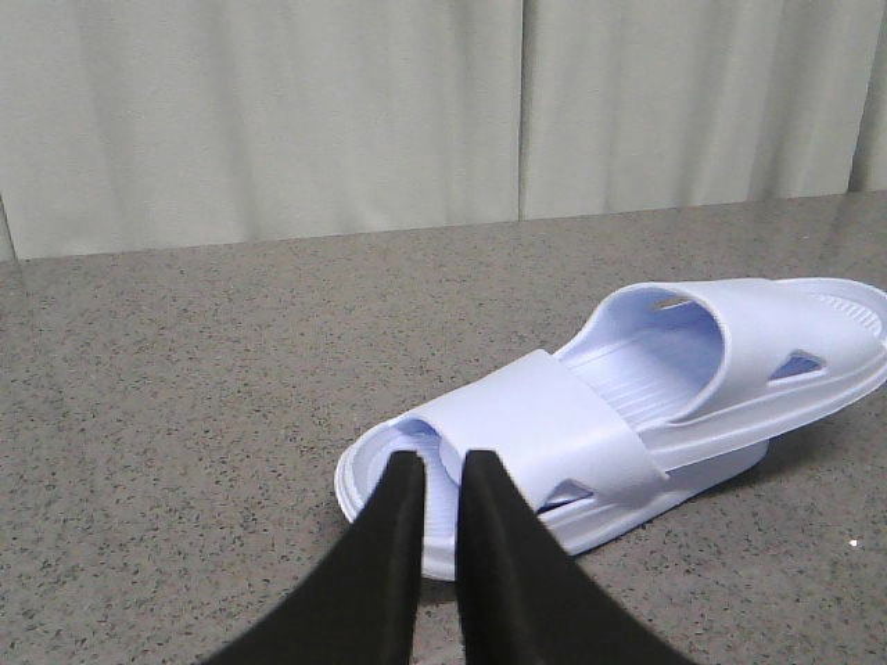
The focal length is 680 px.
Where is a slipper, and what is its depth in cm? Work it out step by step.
Location: (663, 401)
Edge pixels: (577, 335), (672, 506)
Size in the image = sqrt((672 - 577)^2 + (506 - 335)^2) = 196 px
Actual size ≈ 9.7 cm
Depth = focal length * actual size / size in the image = 680 * 9.7 / 196 = 33.7 cm
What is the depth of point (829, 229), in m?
0.664
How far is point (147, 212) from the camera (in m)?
0.564
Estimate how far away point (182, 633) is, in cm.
26.7
